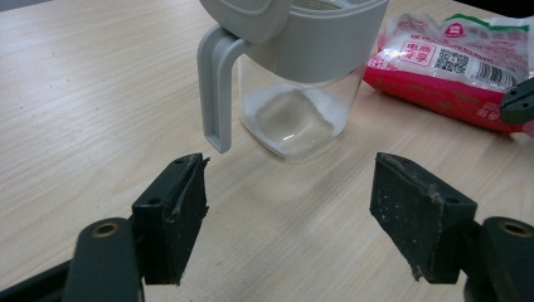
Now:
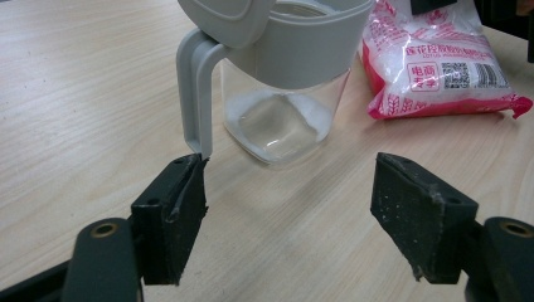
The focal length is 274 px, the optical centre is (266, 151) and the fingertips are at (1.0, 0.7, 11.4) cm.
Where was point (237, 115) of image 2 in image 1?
[254, 110]
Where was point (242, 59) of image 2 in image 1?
[261, 54]
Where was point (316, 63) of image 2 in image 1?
[334, 57]
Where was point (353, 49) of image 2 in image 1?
[370, 43]
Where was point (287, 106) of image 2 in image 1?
[304, 101]
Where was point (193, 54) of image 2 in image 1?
[213, 50]
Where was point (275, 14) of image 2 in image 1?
[295, 9]
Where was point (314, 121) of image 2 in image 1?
[330, 116]
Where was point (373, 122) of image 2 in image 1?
[389, 117]
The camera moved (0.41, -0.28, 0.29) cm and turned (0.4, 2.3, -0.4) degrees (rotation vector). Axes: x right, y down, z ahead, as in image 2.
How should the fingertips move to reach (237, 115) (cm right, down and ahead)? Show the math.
In image 1: (254, 110)
Lens distortion: small
Corrected for the turn = (254, 110) rotated by (-0.4, -2.3, 0.4) degrees = (243, 112)
Parallax in x = 243 - 237 = 6 px, too small to triangulate
Estimated depth ≈ 21.9 cm
Right of the camera = (x - centre x) * depth / focal length = (237 - 266) * 21.9 / 274 = -2.3 cm
Down from the camera = (y - centre y) * depth / focal length = (115 - 151) * 21.9 / 274 = -2.9 cm
From the fingertips = (right, down, depth) - fingertips = (-2.3, -2.9, 21.9) - (1.0, 0.7, 11.4) = (-3.3, -3.6, 10.5) cm
Between the fingers? no
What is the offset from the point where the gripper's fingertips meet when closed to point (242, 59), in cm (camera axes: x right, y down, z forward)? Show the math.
In image 1: (261, 54)
Lens distortion: small
Corrected for the turn = (261, 54) rotated by (-0.4, -2.3, 0.4) degrees = (251, 56)
Parallax in x = 251 - 242 = 9 px, too small to triangulate
Estimated depth ≈ 14.4 cm
Right of the camera = (x - centre x) * depth / focal length = (242 - 266) * 14.4 / 274 = -1.3 cm
Down from the camera = (y - centre y) * depth / focal length = (59 - 151) * 14.4 / 274 = -4.8 cm
From the fingertips = (right, down, depth) - fingertips = (-1.3, -4.8, 14.4) - (1.0, 0.7, 11.4) = (-2.3, -5.5, 3.0) cm
Between the fingers? no
